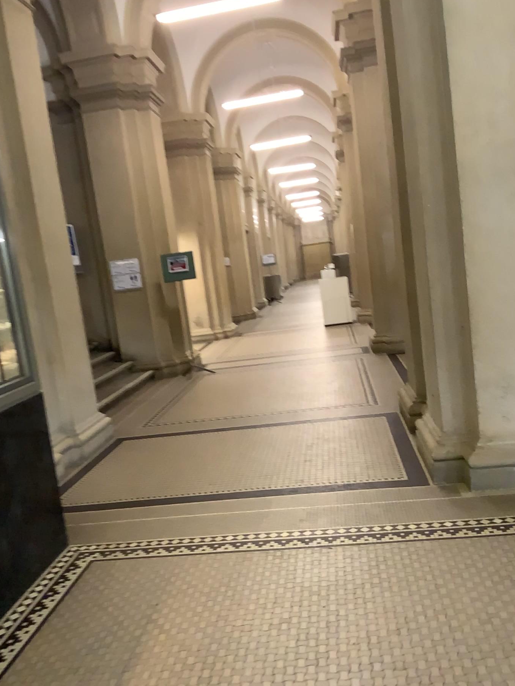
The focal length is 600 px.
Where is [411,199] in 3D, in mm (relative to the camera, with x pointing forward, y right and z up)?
(3740, 950, 883)

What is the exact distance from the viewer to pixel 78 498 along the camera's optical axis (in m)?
4.22

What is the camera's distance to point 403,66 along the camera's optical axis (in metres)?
3.65

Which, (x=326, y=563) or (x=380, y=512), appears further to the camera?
(x=380, y=512)

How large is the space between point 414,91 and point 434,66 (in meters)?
0.18

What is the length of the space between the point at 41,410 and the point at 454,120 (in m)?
2.88

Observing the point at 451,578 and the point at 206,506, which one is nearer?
the point at 451,578

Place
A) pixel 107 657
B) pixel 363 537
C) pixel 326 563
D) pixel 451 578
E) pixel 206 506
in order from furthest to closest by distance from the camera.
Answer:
pixel 206 506
pixel 363 537
pixel 326 563
pixel 451 578
pixel 107 657

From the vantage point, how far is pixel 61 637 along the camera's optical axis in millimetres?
2596

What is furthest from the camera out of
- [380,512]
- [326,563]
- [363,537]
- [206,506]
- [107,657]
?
[206,506]

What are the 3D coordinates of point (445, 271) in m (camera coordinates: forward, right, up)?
(3.62, 1.12, 0.43)

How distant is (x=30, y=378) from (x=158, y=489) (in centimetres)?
130

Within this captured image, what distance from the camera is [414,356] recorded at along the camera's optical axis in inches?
165

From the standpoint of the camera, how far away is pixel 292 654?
228cm

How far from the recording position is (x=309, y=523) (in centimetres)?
340

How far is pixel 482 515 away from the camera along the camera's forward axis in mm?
3207

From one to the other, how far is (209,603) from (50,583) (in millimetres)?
907

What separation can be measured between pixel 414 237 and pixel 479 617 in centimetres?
226

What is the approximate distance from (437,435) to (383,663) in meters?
1.88

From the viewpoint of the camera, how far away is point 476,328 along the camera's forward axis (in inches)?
138

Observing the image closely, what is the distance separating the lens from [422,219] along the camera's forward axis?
3.67 m

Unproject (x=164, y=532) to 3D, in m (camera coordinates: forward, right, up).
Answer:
(3.54, -0.55, -1.11)

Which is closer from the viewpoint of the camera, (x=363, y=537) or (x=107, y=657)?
(x=107, y=657)
